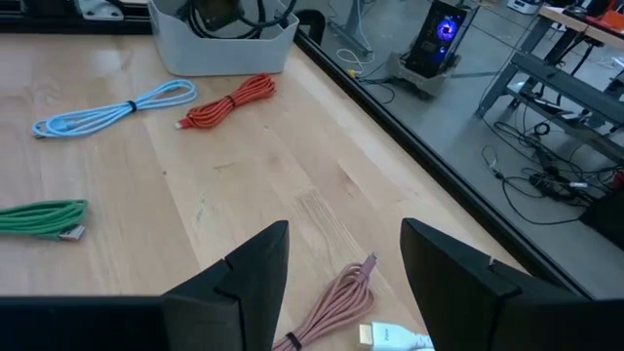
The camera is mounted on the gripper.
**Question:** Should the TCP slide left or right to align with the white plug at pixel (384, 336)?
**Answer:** right

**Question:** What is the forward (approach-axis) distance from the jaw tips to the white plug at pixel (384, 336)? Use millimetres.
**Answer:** roughly 80 millimetres

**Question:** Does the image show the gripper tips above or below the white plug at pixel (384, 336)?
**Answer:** above

